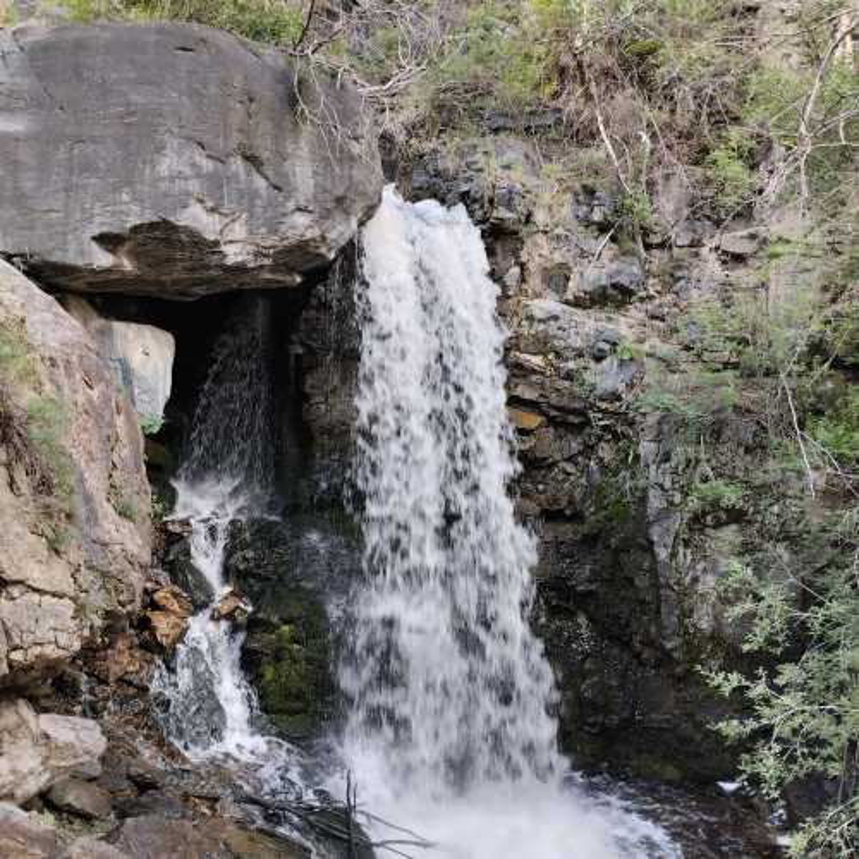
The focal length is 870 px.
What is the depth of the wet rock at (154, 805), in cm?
436.3
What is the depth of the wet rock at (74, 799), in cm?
403.1
